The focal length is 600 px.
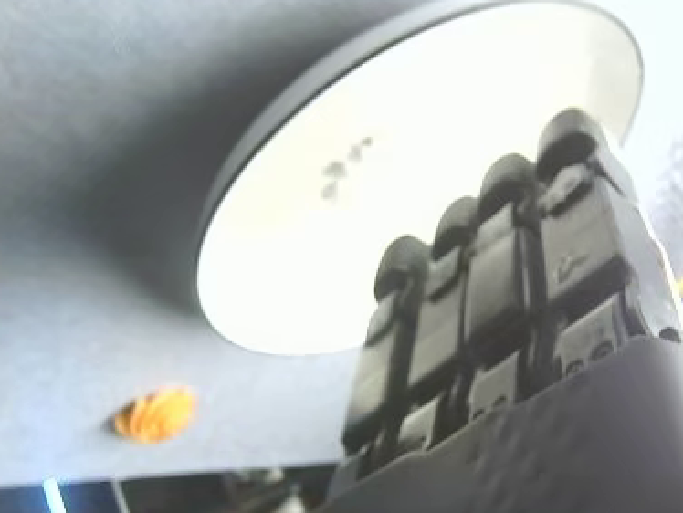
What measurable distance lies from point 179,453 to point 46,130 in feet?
0.925

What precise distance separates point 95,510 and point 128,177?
19.93 inches

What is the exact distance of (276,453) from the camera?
507 millimetres

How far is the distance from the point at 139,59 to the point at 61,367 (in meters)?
0.149

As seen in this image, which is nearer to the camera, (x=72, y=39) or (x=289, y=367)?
(x=72, y=39)

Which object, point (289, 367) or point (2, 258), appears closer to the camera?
point (2, 258)

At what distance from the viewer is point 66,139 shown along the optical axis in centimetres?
18.0

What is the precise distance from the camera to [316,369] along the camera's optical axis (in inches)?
15.60

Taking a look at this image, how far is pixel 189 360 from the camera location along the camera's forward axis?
0.307 m

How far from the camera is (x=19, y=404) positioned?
26.9 cm

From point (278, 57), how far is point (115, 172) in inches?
2.36

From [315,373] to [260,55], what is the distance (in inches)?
9.81

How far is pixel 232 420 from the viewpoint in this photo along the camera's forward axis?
0.401 metres

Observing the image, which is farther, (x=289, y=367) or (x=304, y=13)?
(x=289, y=367)

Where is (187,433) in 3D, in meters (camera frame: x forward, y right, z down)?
(0.382, -0.098, 0.113)

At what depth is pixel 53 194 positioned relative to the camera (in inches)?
7.55

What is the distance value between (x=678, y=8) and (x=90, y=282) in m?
0.263

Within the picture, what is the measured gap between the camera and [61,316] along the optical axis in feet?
0.779

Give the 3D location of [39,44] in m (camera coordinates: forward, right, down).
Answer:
(0.157, -0.070, -0.048)

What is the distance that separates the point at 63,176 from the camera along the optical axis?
0.188 m

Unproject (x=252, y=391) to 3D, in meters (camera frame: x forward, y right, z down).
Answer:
(0.374, -0.056, 0.084)
